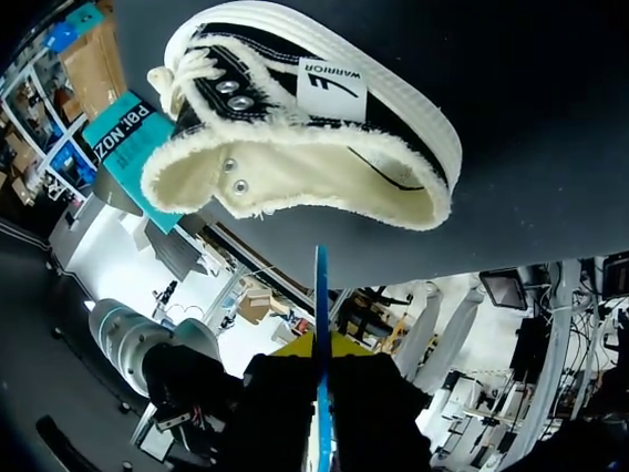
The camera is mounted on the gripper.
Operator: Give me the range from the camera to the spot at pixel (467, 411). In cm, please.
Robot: The depth is 248.5 cm.
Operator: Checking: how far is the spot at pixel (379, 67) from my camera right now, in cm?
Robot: 10.8 cm, roughly.
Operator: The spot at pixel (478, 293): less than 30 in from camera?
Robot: no
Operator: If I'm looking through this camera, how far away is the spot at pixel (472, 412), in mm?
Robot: The spot at pixel (472, 412) sits about 2389 mm away.
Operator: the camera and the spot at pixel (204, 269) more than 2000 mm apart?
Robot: yes
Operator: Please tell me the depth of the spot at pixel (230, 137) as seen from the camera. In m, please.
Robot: Roughly 0.079 m.
